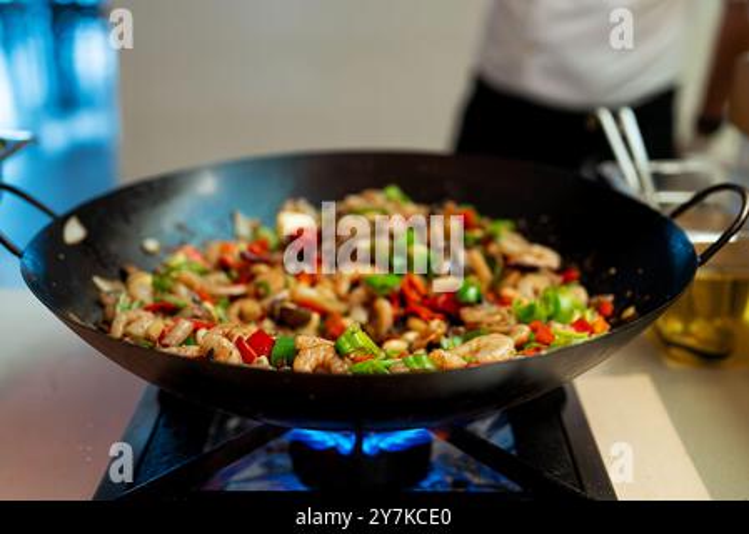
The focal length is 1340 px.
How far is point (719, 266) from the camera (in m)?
0.777
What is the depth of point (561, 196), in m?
0.888
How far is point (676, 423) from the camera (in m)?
0.767
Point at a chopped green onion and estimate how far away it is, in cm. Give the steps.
Pixel: (357, 342)
Edge pixels: (339, 337), (384, 352)
Size in pixels = √((384 − 339)² + (352 − 337)²) = 47 px
Actual size ≈ 2.5 cm
Distance = focal length × actual size ÷ size in pixels = 1340 × 2.5 ÷ 47 = 71.3 cm
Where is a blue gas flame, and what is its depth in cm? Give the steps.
Pixel: (367, 444)
Edge pixels: (289, 439), (431, 439)
Size in pixels = 431 − 289 = 142 px
Actual size ≈ 7.6 cm
Distance = focal length × actual size ÷ size in pixels = 1340 × 7.6 ÷ 142 = 71.7 cm
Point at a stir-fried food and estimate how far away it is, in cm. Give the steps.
Pixel: (354, 301)
Edge pixels: (104, 301), (609, 296)
Size in pixels = √((609 − 104)² + (301 − 296)²) = 505 px
Actual size ≈ 30.3 cm
Distance = focal length × actual size ÷ size in pixels = 1340 × 30.3 ÷ 505 = 80.4 cm
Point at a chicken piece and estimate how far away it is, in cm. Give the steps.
Pixel: (487, 349)
Edge pixels: (449, 351), (514, 347)
Size in pixels = √((514 − 449)² + (351 − 347)²) = 65 px
Actual size ≈ 3.4 cm
Distance = focal length × actual size ÷ size in pixels = 1340 × 3.4 ÷ 65 = 70.1 cm
